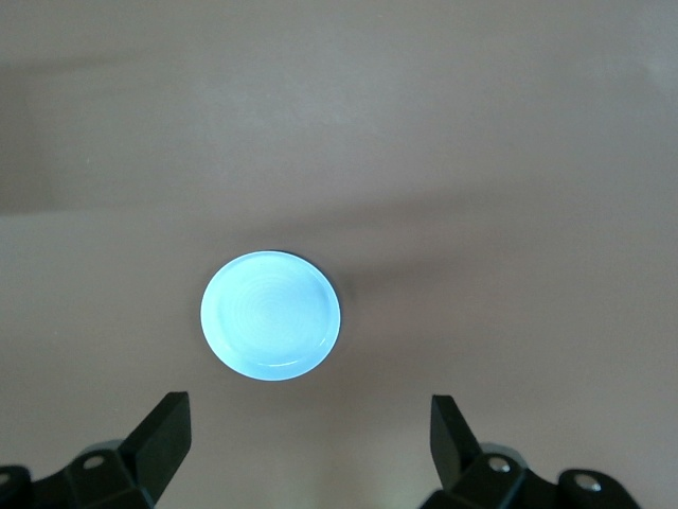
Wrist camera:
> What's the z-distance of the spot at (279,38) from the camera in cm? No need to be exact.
48 centimeters, roughly.
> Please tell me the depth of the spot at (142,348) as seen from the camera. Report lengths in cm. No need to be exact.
About 57 centimeters.
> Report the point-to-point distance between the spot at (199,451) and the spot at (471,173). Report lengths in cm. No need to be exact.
56 centimeters or so.
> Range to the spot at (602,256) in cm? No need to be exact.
Approximately 55 centimeters.
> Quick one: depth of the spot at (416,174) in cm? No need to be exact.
The camera is 52 centimeters from the spot at (416,174).
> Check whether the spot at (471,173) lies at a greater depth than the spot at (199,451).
No
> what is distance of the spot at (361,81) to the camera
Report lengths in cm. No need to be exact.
Maybe 49 centimeters.
